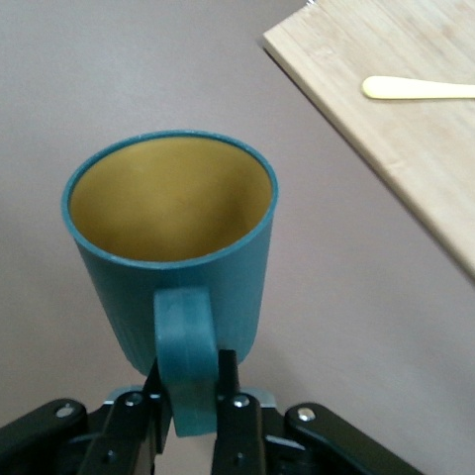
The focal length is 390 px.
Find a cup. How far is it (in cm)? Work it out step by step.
Position in the image: (168, 210)
Edge pixels: (141, 135), (242, 360)
Size in pixels = √((242 − 141)² + (360 − 135)²) = 247 px
True size ≈ 11.4 cm
Depth = focal length × true size ÷ size in pixels = 390 × 11.4 ÷ 247 = 18.0 cm
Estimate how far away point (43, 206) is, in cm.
36.9
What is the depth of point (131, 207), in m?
0.177
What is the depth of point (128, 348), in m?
0.168
